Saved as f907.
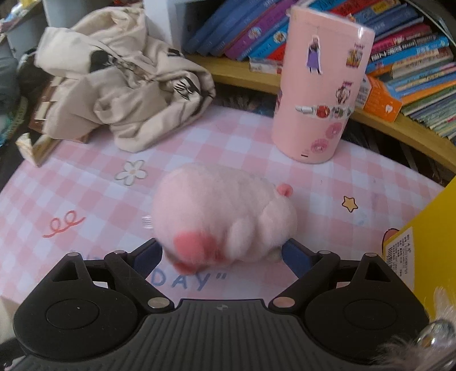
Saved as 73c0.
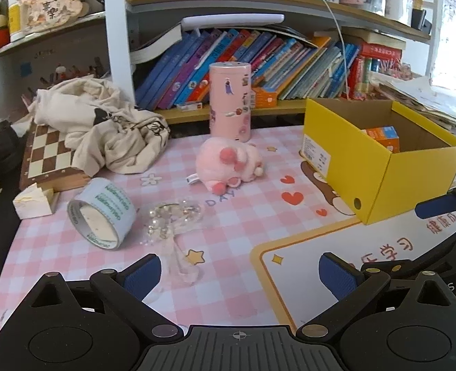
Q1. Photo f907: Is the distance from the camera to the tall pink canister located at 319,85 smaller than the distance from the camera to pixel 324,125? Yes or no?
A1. yes

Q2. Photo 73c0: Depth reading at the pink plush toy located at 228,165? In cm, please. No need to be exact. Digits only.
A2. 36

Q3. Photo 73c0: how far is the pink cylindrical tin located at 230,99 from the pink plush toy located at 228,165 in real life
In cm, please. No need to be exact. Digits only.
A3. 17

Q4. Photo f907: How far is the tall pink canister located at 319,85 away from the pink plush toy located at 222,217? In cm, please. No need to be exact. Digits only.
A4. 14

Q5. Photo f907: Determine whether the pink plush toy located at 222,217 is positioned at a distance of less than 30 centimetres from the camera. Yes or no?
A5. yes

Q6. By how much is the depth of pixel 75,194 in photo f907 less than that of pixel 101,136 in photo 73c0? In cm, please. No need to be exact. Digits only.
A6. 20

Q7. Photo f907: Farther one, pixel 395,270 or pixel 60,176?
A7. pixel 60,176

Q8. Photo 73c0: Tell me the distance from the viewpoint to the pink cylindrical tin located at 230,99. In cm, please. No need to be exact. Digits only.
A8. 47

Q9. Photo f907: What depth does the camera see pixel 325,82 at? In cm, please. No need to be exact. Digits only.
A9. 15

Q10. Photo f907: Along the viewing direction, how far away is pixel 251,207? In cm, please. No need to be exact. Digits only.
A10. 12

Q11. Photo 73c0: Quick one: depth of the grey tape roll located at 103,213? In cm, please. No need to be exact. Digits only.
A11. 25

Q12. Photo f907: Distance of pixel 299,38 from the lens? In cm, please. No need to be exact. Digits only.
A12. 14

